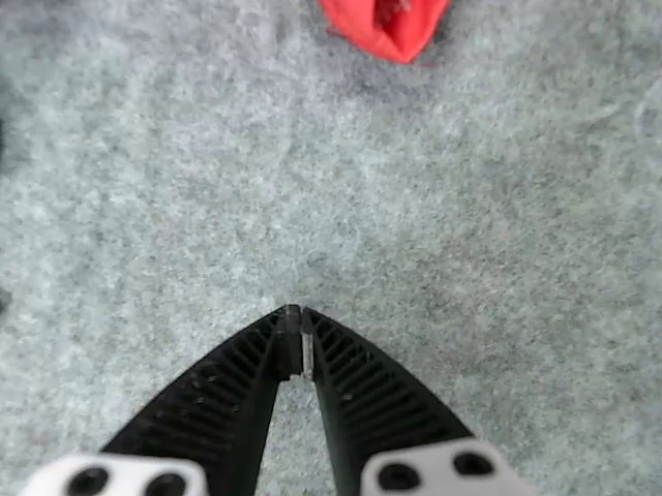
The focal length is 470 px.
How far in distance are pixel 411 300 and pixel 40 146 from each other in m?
0.10

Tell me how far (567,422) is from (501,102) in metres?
0.09

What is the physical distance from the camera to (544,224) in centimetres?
11.9

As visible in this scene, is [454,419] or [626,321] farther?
[626,321]

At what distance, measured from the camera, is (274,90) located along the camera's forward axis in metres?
0.11

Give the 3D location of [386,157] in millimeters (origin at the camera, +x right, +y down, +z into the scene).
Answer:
(17, -21, 116)

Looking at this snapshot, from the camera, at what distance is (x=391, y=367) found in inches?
3.88

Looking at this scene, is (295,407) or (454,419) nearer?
(454,419)

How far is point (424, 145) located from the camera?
116 mm

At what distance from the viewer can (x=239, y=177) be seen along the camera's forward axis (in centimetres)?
11.7

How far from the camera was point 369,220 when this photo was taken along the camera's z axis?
0.391ft

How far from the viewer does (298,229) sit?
120mm

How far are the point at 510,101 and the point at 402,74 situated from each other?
27mm

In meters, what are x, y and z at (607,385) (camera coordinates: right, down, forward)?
(0.078, 0.039, 0.127)

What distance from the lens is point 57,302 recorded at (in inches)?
4.86

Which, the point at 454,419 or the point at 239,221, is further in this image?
the point at 239,221

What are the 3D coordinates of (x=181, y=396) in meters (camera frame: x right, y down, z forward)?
(-0.027, 0.030, 0.092)

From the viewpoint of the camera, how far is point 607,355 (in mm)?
125

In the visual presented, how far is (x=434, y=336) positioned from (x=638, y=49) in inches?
3.35

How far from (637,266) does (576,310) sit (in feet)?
0.06
